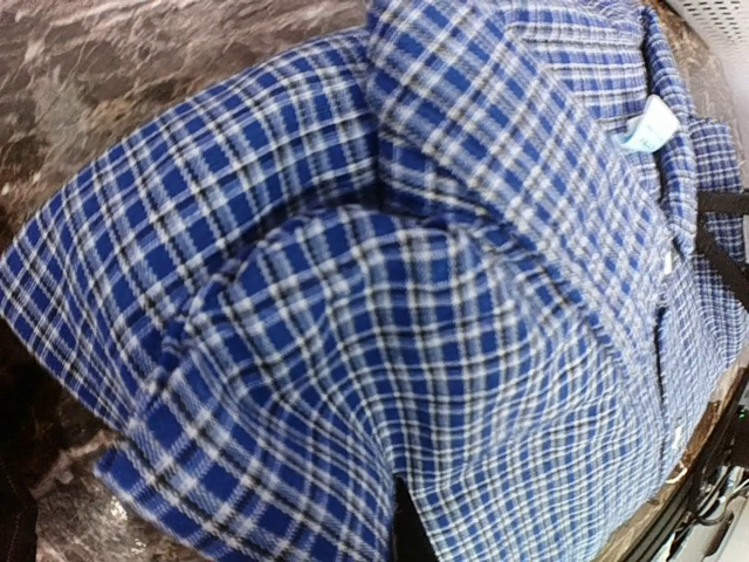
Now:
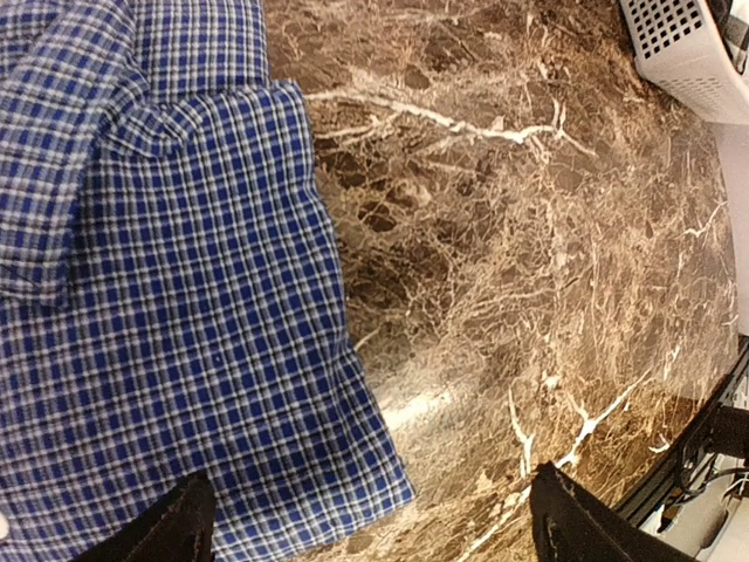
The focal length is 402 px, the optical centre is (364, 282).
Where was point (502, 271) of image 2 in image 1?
hidden
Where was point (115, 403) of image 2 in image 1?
moved
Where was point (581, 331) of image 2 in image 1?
hidden
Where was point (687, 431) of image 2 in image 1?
[705, 446]
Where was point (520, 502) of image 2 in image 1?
out of view
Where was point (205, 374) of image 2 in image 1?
moved
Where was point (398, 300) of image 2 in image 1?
hidden
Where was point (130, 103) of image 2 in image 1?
moved
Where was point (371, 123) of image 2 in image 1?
out of view
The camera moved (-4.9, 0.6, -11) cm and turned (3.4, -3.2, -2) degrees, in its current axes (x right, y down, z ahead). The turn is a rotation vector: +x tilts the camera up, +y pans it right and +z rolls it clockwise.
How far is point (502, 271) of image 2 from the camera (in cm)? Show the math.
Match in image 1: hidden, so can't triangulate
Depth by eye ≈ 22.3 cm
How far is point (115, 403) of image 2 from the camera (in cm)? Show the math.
Match in image 1: it moved, so can't triangulate
Depth by eye ≈ 9.6 cm
